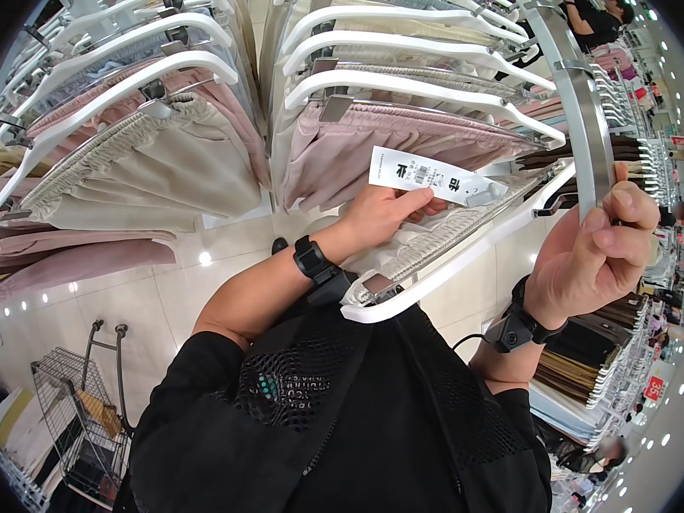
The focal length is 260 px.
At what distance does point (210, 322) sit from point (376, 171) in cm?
29.1

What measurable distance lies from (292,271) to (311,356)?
12.7cm

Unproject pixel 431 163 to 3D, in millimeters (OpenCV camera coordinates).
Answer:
(109, -114, 295)

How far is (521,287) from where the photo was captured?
9.09 inches

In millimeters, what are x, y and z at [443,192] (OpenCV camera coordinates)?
(129, -81, 310)

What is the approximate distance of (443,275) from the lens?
191 mm

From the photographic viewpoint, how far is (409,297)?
189mm

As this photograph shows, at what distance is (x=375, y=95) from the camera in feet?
0.936

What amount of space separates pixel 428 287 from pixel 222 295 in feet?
0.916

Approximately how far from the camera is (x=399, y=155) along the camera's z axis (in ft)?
0.952

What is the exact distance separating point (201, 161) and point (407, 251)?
323 millimetres

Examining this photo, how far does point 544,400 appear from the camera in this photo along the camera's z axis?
115.7cm

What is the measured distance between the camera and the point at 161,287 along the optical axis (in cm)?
133.2

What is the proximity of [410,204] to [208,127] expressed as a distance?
9.98 inches

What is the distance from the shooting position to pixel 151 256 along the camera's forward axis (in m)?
0.790

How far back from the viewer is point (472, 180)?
293mm

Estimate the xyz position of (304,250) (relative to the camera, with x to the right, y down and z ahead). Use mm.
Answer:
(-47, -7, 323)
